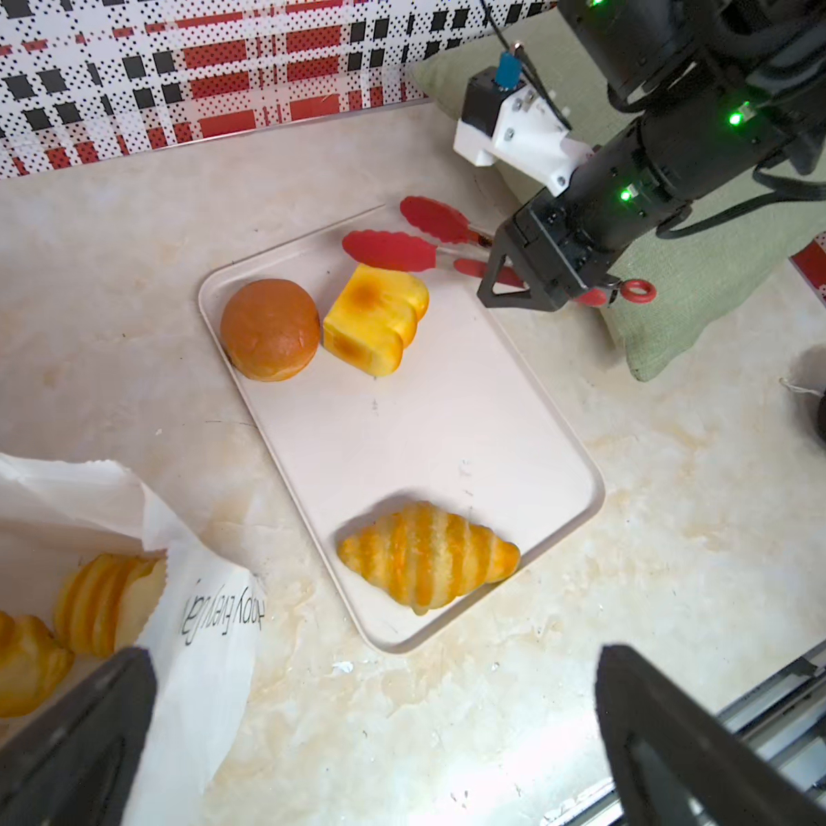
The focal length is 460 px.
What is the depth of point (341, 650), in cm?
37.5
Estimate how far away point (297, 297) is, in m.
0.440
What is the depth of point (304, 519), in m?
0.396
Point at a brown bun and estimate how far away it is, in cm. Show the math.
Position in the image: (270, 316)
Opposite edges: (257, 280), (282, 379)
Apparent size = √((282 − 257)² + (379 − 280)²) = 102 px
Actual size ≈ 9.2 cm
Depth = focal length × actual size ÷ apparent size = 460 × 9.2 ÷ 102 = 41.5 cm
